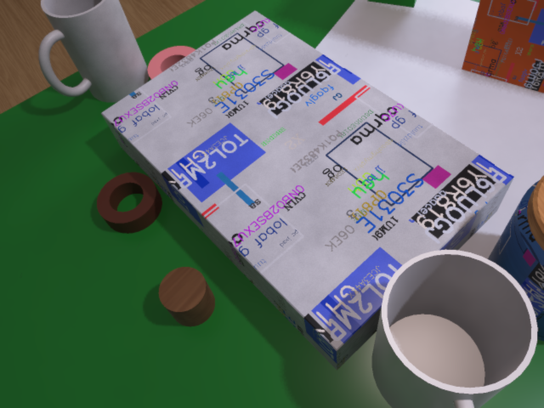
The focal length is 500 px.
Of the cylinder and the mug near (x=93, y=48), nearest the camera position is the cylinder.
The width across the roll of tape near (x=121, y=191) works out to 2 inches.
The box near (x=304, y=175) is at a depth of 16 inches.
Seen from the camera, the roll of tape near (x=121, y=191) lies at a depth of 19 inches.
